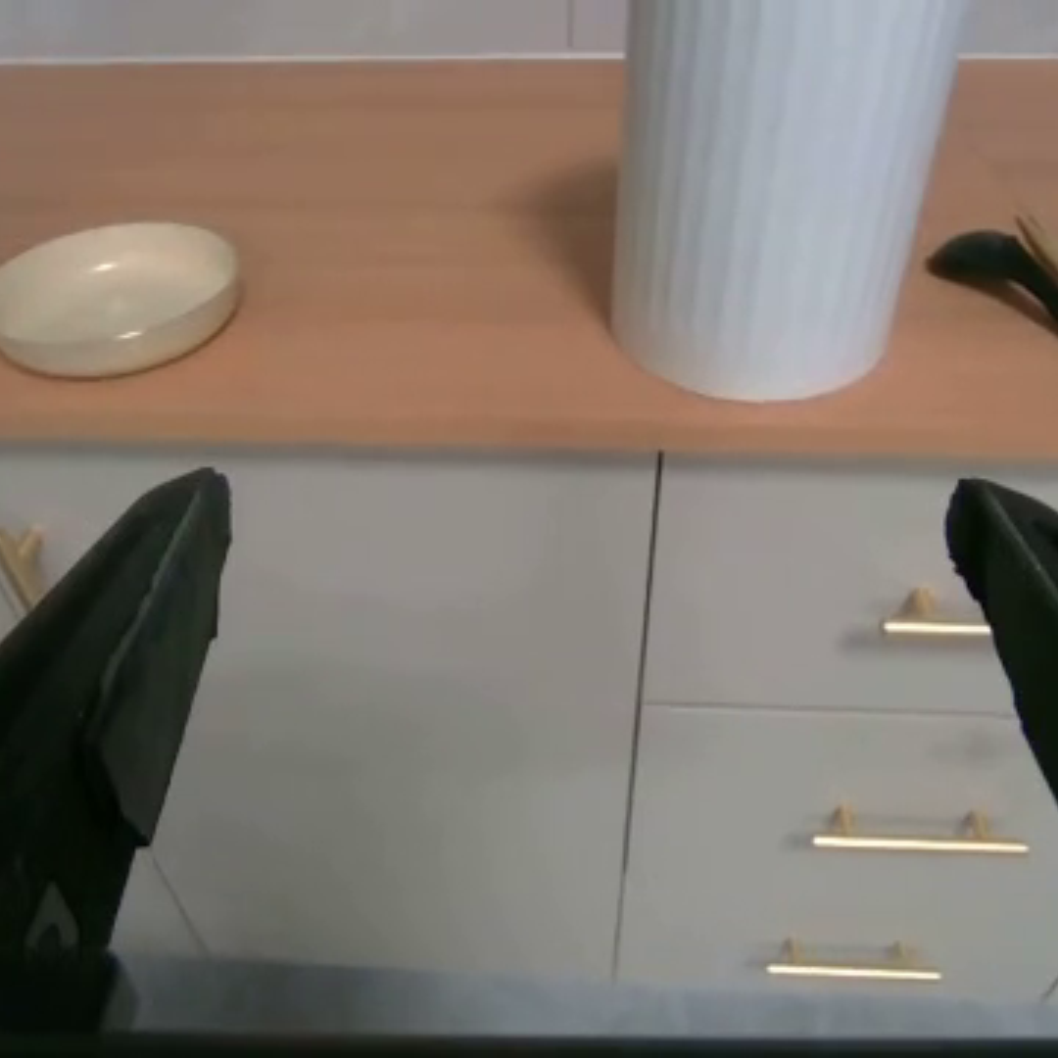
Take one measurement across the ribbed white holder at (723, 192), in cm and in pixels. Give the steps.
Physical size: about 12.4 cm
Endpoints: (617, 187), (920, 204)
Size in pixels = sqrt((920 - 617)^2 + (204 - 187)^2) = 303 px
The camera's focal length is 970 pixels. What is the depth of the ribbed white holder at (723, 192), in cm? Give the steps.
Depth = focal length * physical size / size in pixels = 970 * 12.4 / 303 = 39.7 cm
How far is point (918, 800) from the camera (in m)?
0.649
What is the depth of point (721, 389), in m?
0.424
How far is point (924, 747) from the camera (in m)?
0.606
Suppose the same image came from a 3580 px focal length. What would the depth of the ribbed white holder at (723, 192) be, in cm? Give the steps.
Depth = focal length * physical size / size in pixels = 3580 * 12.4 / 303 = 146.5 cm
